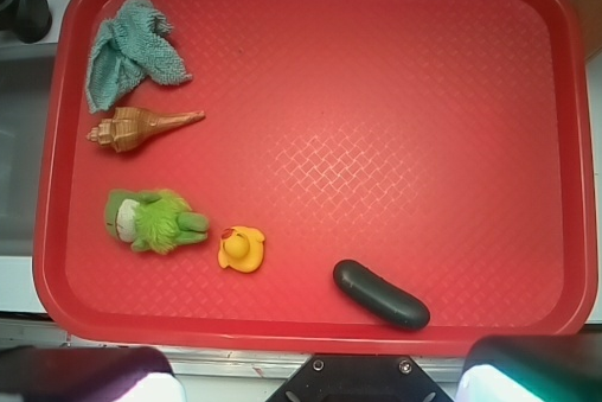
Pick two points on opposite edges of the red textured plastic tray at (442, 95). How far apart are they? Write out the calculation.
Real size ≈ 40.6 cm
Opposite edges: (45, 149), (591, 160)
Size in pixels = √((591 - 45)² + (160 - 149)²) = 546 px
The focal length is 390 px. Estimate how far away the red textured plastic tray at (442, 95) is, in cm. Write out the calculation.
Distance = focal length · real size / size in pixels = 390 · 40.6 / 546 = 29.0 cm
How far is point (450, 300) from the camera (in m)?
0.28
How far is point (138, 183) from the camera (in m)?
0.29
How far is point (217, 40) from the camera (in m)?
0.30
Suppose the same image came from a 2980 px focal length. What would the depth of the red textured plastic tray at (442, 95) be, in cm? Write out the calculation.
Distance = focal length · real size / size in pixels = 2980 · 40.6 / 546 = 221.6 cm
